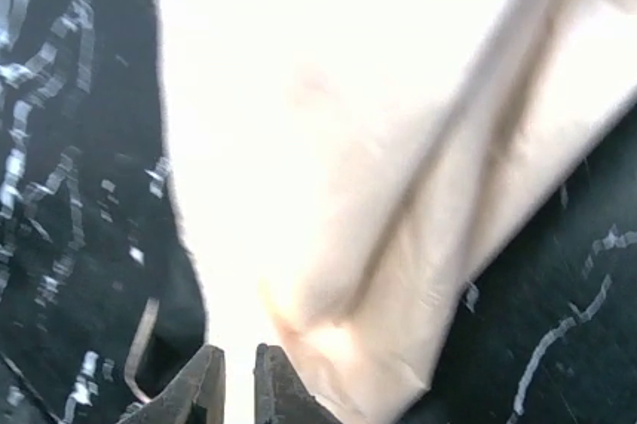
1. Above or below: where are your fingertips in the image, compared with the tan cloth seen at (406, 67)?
below
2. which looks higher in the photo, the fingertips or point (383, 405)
the fingertips
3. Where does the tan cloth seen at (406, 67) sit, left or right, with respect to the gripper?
right
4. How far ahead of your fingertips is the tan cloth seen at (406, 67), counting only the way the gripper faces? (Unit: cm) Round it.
2
